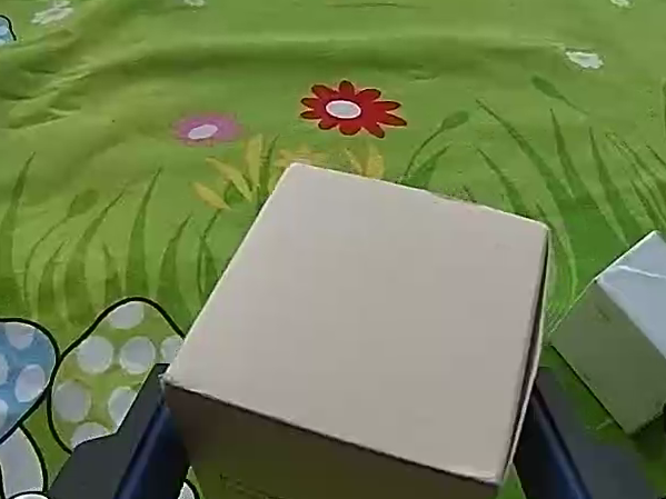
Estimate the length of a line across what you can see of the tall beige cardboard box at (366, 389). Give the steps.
True size: about 5.0 cm
Edge pixels: (186, 334), (518, 436)
Size in the image = sqrt((518 - 186)^2 + (436 - 334)^2) = 347 px
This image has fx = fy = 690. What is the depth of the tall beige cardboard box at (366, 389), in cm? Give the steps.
Depth = focal length * true size / size in the image = 690 * 5.0 / 347 = 9.9 cm
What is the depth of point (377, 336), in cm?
10.0
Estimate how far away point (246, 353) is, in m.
0.097
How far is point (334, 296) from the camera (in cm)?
10.4
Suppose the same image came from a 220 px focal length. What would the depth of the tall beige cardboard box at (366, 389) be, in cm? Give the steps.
Depth = focal length * true size / size in the image = 220 * 5.0 / 347 = 3.2 cm
